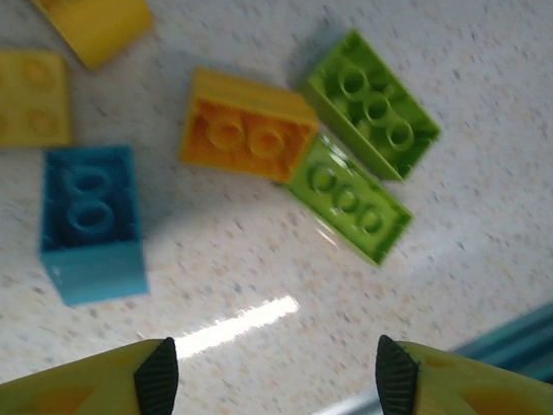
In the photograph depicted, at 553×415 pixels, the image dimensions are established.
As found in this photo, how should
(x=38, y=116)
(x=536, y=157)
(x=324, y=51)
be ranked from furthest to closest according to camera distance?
(x=536, y=157), (x=324, y=51), (x=38, y=116)

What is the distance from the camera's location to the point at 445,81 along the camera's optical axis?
209 mm

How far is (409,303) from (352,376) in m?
0.050

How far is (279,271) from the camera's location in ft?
0.616

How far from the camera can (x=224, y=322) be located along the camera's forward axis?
0.594 ft

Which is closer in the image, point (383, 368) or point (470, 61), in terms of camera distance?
point (383, 368)

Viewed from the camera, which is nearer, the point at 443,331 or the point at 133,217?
the point at 133,217

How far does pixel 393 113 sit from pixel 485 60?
82 mm

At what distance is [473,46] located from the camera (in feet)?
0.701

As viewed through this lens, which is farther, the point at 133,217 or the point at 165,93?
the point at 165,93

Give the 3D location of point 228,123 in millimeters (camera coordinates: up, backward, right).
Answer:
(31, -146, -18)

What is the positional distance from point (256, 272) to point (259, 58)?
9.7 centimetres

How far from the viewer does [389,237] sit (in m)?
0.192

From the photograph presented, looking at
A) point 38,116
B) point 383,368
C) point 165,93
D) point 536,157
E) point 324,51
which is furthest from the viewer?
point 536,157

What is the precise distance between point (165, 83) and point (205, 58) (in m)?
0.020

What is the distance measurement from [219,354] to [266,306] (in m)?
0.031

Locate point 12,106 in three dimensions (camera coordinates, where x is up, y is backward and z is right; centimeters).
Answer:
(3.4, -13.1, -8.9)

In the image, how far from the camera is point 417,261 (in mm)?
213

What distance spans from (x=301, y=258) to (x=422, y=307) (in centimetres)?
8.0

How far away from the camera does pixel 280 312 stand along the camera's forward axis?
0.623 feet

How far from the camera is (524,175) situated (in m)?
0.233

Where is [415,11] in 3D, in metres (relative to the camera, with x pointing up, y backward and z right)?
(0.099, -0.200, 0.070)

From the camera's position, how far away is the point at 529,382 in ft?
0.220
